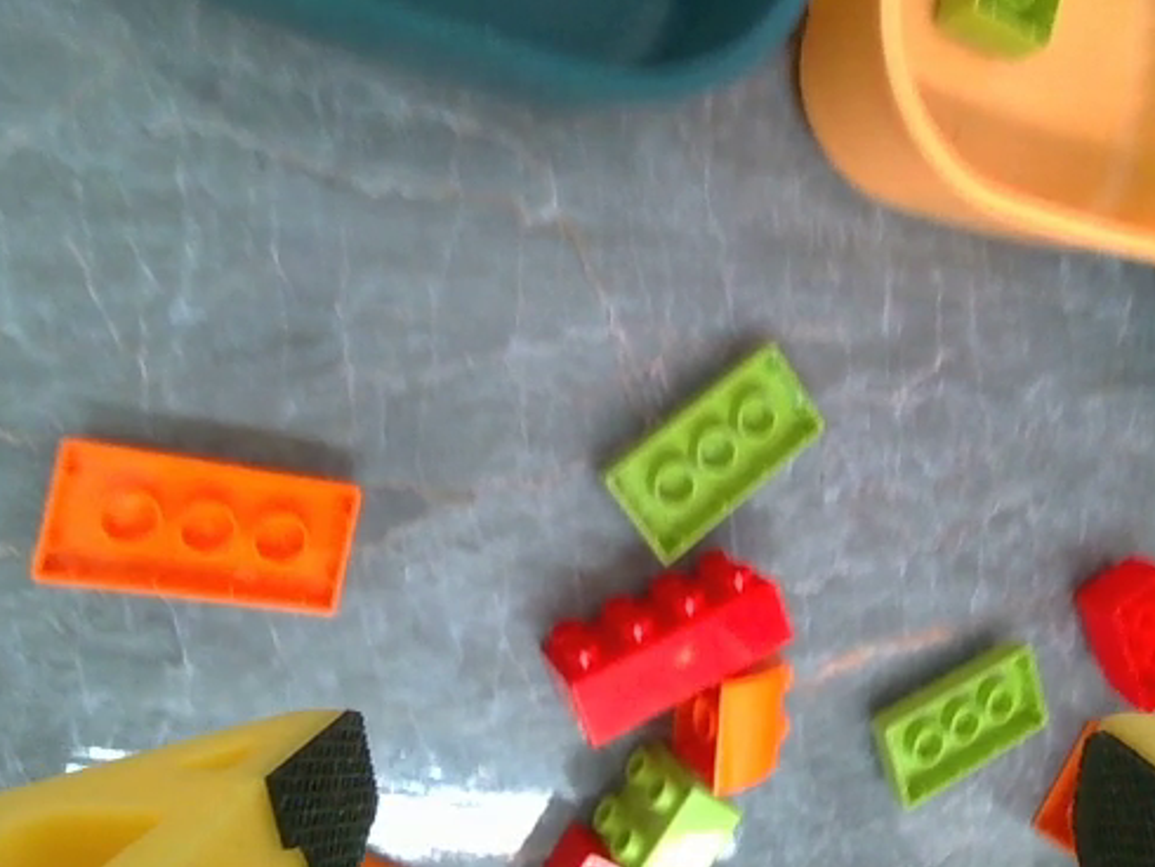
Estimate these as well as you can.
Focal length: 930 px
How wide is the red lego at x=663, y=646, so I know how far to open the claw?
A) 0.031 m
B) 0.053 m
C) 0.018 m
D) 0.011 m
A) 0.031 m

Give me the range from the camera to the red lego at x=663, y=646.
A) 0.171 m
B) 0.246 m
B) 0.246 m

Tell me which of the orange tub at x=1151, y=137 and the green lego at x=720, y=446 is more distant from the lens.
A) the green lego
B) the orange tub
B) the orange tub

